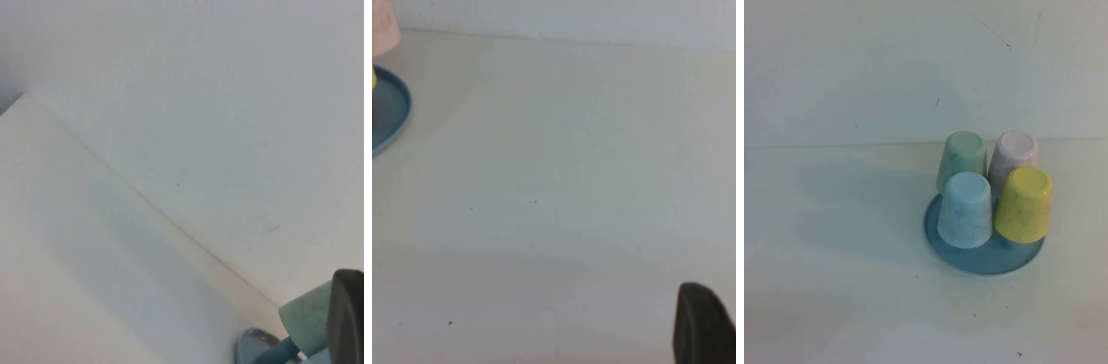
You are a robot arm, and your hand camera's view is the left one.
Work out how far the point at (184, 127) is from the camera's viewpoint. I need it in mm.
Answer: 537
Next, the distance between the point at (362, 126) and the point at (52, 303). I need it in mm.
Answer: 373
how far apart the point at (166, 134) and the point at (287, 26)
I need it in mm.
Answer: 179
